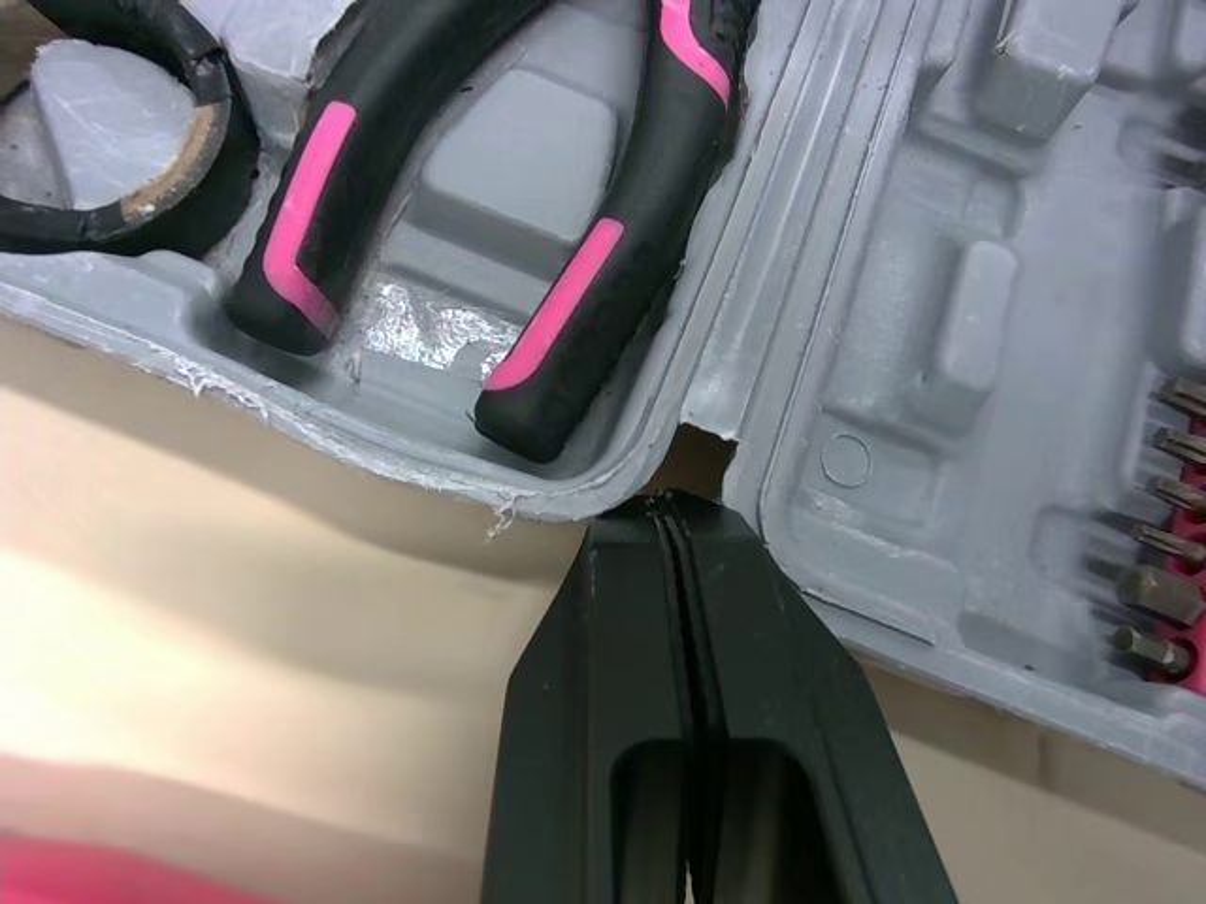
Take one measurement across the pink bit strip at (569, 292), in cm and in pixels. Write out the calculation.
Real span ≈ 2.6 cm
Opposite edges: (502, 388), (619, 222)
Apparent span = √((619 − 502)² + (388 − 222)²) = 203 px
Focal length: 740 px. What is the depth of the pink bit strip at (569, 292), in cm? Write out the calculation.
Distance from the camera = focal length × real span ÷ apparent span = 740 × 2.6 ÷ 203 = 9.5 cm
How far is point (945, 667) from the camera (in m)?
0.089
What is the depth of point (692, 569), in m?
0.071
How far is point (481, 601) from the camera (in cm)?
10.4
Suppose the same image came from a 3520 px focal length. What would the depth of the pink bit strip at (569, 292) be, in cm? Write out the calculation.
Distance from the camera = focal length × real span ÷ apparent span = 3520 × 2.6 ÷ 203 = 45.1 cm
